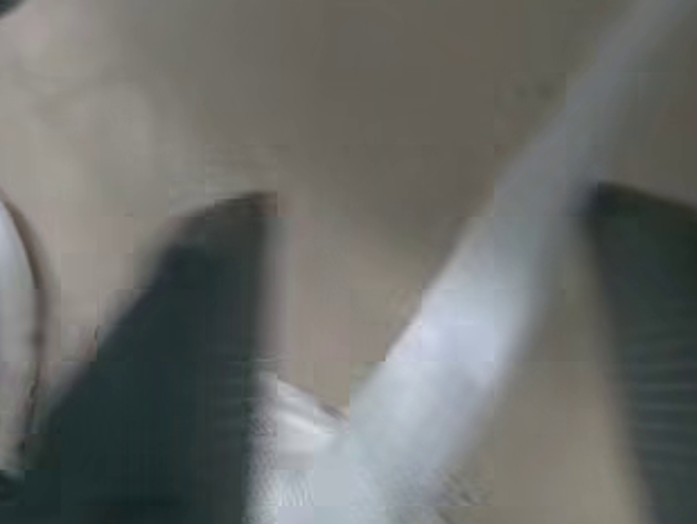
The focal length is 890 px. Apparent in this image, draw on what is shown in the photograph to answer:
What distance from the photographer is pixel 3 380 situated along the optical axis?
0.33 m

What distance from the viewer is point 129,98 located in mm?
277

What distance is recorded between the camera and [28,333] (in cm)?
33.3

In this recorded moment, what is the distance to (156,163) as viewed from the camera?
27.0 centimetres

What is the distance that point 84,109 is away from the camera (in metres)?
0.30

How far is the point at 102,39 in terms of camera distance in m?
0.29

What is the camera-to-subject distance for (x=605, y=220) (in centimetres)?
8.9

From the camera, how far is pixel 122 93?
281 millimetres
